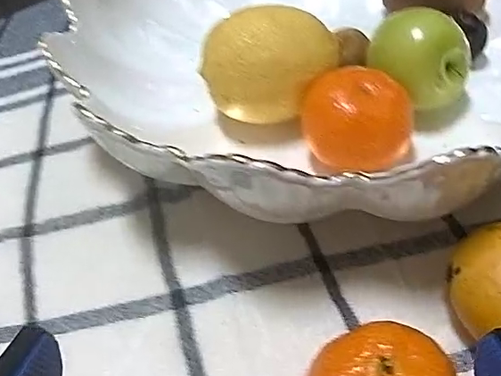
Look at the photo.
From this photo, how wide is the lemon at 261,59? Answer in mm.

47 millimetres

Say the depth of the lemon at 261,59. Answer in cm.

21.9 centimetres

